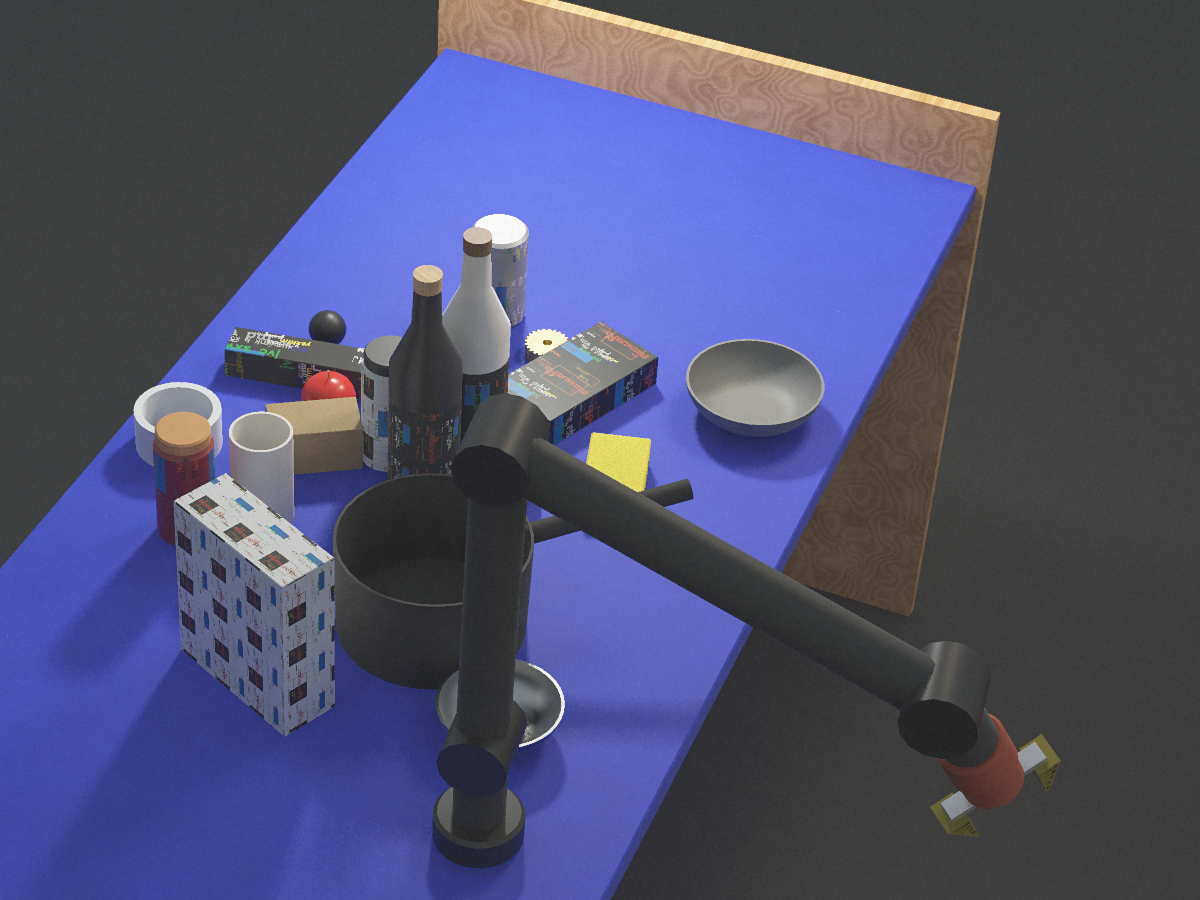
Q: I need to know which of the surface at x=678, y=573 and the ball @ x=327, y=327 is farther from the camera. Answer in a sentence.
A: I'd go with the ball @ x=327, y=327.
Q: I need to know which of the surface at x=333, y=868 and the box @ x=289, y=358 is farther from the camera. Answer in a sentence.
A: I'd go with the box @ x=289, y=358.
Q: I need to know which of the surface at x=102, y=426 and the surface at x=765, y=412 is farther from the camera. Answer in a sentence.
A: I'd go with the surface at x=102, y=426.
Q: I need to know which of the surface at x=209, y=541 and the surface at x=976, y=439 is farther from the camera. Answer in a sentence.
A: I'd go with the surface at x=976, y=439.
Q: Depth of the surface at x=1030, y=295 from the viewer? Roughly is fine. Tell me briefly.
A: Close to 4.6 m.
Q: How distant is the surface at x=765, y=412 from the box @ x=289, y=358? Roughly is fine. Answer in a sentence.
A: The distance is about 0.5 m.
